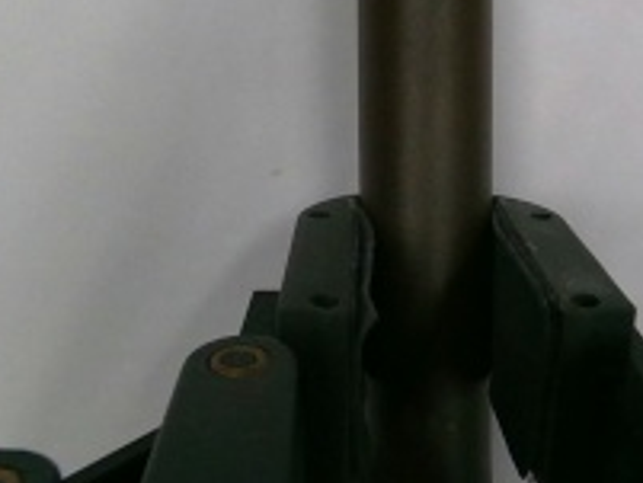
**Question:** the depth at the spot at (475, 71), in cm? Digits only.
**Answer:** 8.5

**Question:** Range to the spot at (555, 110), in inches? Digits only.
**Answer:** 4.1

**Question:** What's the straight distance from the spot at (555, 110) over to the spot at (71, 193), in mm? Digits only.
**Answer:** 75

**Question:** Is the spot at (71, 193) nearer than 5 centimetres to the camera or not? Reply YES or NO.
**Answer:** NO

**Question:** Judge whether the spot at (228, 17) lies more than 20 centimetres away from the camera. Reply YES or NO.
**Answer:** NO

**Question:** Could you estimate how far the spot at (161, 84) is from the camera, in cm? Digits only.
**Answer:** 10.8

